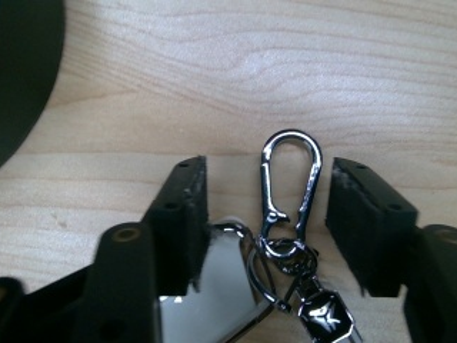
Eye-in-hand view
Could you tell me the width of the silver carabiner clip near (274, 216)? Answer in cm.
Roughly 1.9 centimeters
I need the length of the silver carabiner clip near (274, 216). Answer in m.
Roughly 0.045 meters
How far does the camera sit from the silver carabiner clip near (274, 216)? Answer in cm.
Roughly 11.1 centimeters
